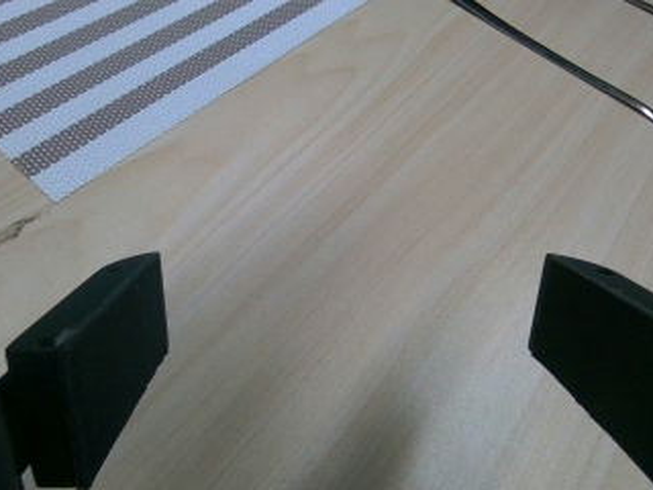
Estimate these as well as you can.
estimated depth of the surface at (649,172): 7.8 inches
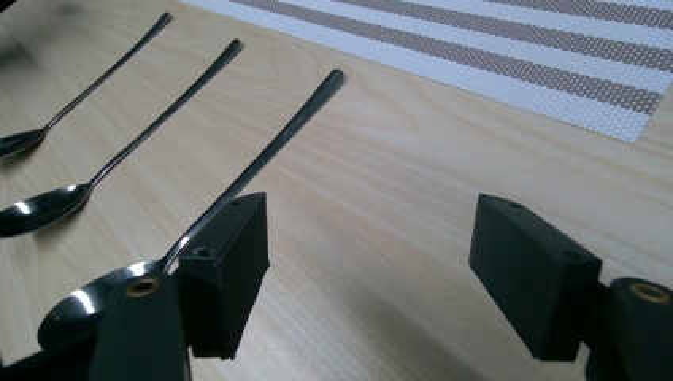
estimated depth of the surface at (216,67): 9.2 inches
